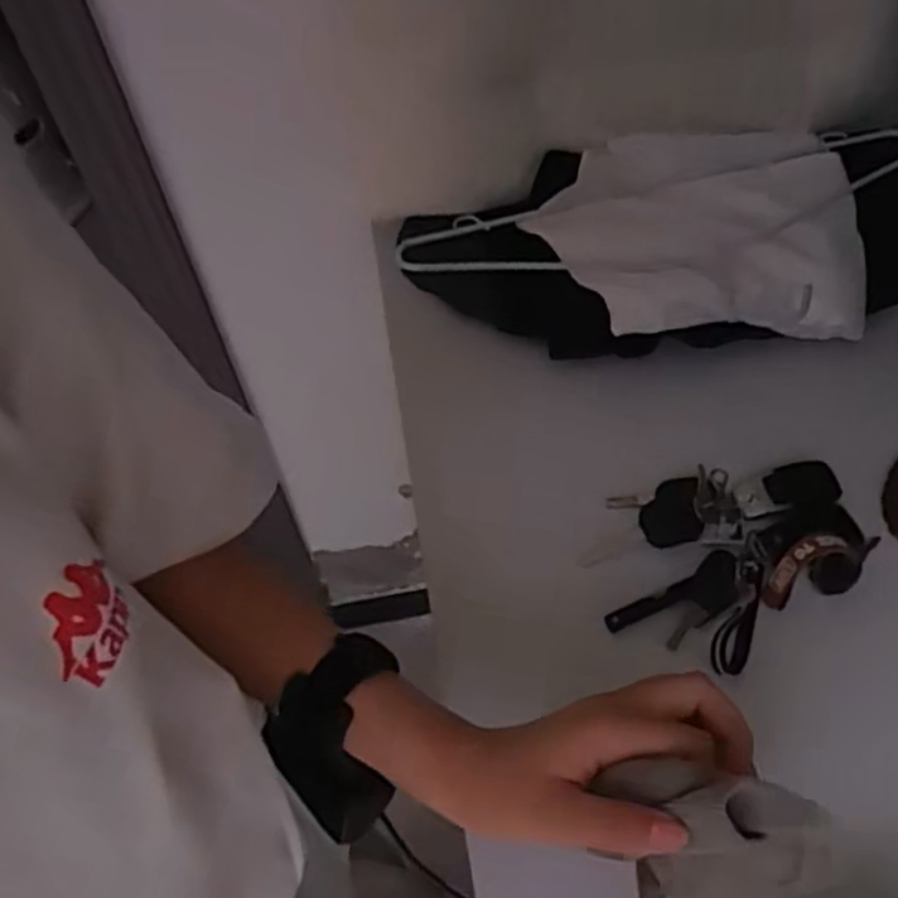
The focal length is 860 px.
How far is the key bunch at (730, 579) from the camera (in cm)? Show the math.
Edge pixels: (642, 536), (880, 538)
Actual size ≈ 15.9 cm
Size in pixels = sqrt((880 - 642)^2 + (538 - 536)^2) = 238 px
Distance from the camera = focal length * actual size / size in pixels = 860 * 15.9 / 238 = 57.5 cm
